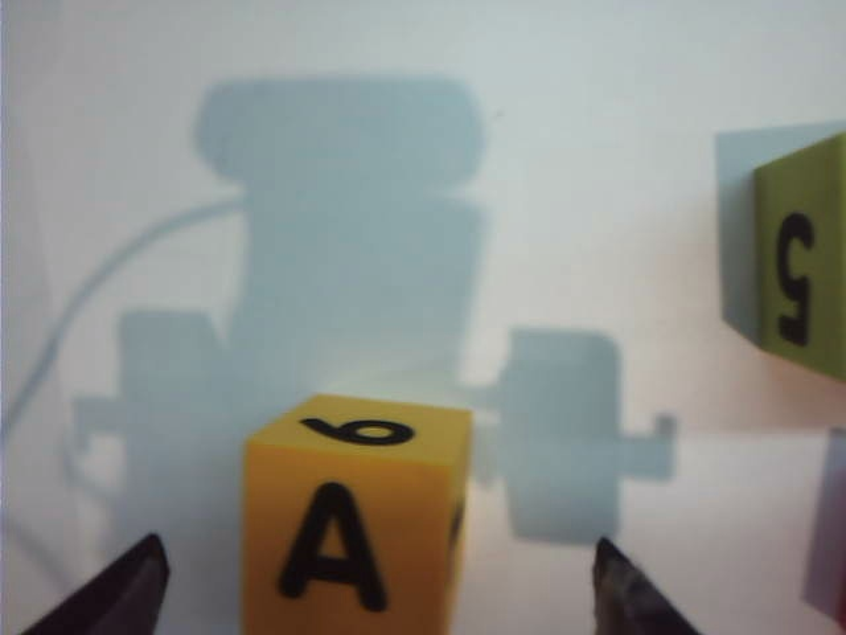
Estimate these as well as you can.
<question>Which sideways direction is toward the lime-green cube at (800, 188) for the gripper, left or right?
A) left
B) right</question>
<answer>B</answer>
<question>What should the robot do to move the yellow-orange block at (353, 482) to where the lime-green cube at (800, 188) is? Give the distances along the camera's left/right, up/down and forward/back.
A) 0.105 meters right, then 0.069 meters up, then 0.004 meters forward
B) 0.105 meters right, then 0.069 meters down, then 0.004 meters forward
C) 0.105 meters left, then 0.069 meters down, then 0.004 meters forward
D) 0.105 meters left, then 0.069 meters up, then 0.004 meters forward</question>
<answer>A</answer>
